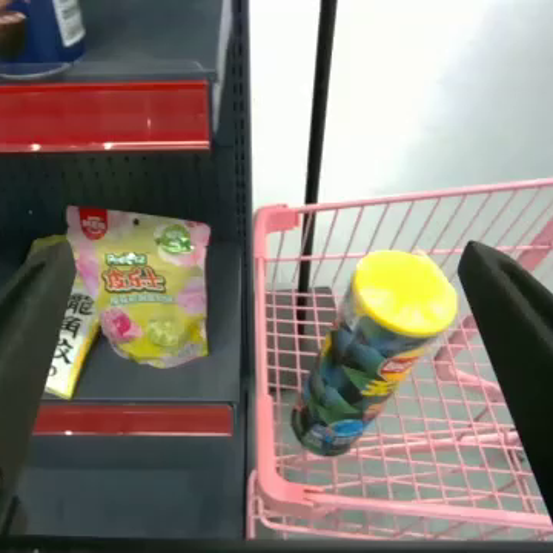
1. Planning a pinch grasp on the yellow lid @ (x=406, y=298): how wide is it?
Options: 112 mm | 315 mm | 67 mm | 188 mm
67 mm
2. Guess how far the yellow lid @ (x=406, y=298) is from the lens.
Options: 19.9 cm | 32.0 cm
32.0 cm
